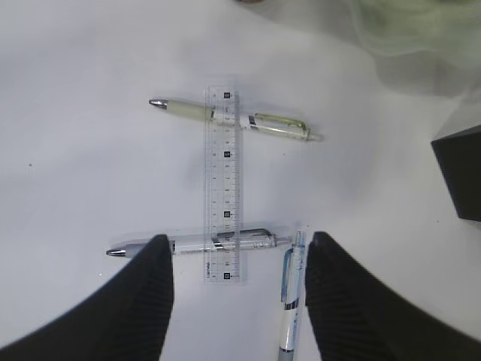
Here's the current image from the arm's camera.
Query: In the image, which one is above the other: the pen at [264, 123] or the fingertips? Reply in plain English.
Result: In the image, the pen at [264, 123] is above the fingertips.
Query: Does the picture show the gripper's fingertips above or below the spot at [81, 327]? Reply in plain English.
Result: The gripper's fingertips appear above the spot at [81, 327] in the picture.
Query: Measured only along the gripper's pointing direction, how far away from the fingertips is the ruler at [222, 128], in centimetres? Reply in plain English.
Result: The ruler at [222, 128] lies ahead of the gripper tips, along the gripper axis, by 20.3 cm.
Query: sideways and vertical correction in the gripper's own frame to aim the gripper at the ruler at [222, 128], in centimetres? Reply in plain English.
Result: To line the gripper up with the ruler at [222, 128] in its own frame, it should move 1.0 cm to the left and 2.8 cm down.
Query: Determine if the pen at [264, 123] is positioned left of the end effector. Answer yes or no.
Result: No.
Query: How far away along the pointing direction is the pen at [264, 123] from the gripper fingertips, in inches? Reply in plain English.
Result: Along where the gripper points, the separation between its tips and the pen at [264, 123] is 7.9 in.
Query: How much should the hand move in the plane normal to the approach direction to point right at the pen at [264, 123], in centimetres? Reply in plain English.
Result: To center the pen at [264, 123] on the tool axis, the gripper moves 2.6 cm to the right and 2.4 cm down.
